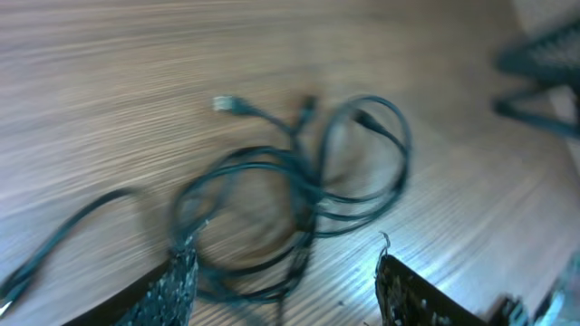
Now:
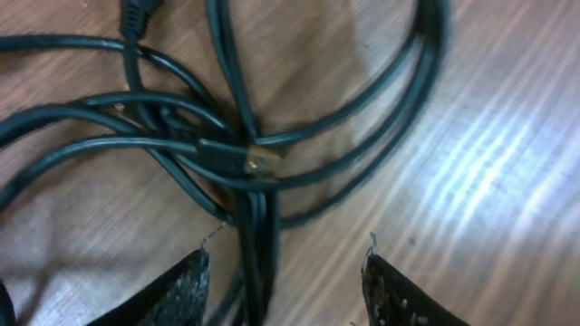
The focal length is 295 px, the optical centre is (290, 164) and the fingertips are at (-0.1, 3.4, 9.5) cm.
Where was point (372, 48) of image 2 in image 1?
[376, 178]
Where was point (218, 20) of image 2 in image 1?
[326, 137]
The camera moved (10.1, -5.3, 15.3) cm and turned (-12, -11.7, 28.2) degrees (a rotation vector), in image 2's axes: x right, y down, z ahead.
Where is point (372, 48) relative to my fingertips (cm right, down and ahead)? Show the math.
Same point in image 1: (376, 178)
Lens distortion: small
With the camera's turn undone = (376, 178) rotated by (12, 11.7, -28.2) degrees = (428, 53)
Disparity in x = 428 - 372 = 56 px
Pixels from centre = 428 - 290 = 138 px
Depth = (focal length * move right - pixels from centre * move ahead) / disparity = (295 * 10.1 - 138 * 15.3) / 56 = (2979.5 - 2111.4) / 56 = 868.1 / 56 = 15.5 cm
Right of the camera = (x - centre x) * depth / focal length = (372 - 290) * 15.5 / 295 = 4.3 cm
Down from the camera = (y - centre y) * depth / focal length = (48 - 164) * 15.5 / 295 = -6.1 cm
From the fingertips = (right, down, depth) - fingertips = (4.3, -6.1, 15.5) - (-0.1, 3.4, 9.5) = (4.4, -9.5, 6.0) cm
Between the fingers? no
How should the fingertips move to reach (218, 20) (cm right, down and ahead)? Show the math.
Same point in image 1: (326, 137)
Lens distortion: small
With the camera's turn undone = (326, 137) rotated by (12, 11.7, -28.2) degrees = (356, 41)
Disparity in x = 356 - 218 = 138 px
Pixels from centre = 356 - 290 = 66 px
Depth = (focal length * move right - pixels from centre * move ahead) / disparity = (295 * 10.1 - 66 * 15.3) / 138 = (2979.5 - 1009.8) / 138 = 1969.7 / 138 = 14.3 cm
Right of the camera = (x - centre x) * depth / focal length = (218 - 290) * 14.3 / 295 = -3.5 cm
Down from the camera = (y - centre y) * depth / focal length = (20 - 164) * 14.3 / 295 = -7.0 cm
From the fingertips = (right, down, depth) - fingertips = (-3.5, -7.0, 14.3) - (-0.1, 3.4, 9.5) = (-3.4, -10.4, 4.8) cm
Between the fingers? no
